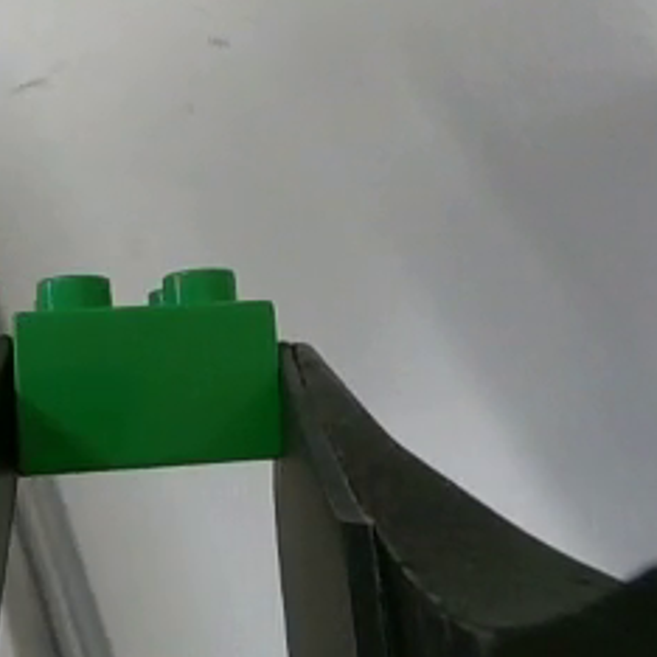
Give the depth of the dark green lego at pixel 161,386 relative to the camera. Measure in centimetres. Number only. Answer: 13.0
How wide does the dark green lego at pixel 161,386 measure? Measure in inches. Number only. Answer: 0.7
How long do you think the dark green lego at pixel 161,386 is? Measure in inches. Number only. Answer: 1.2
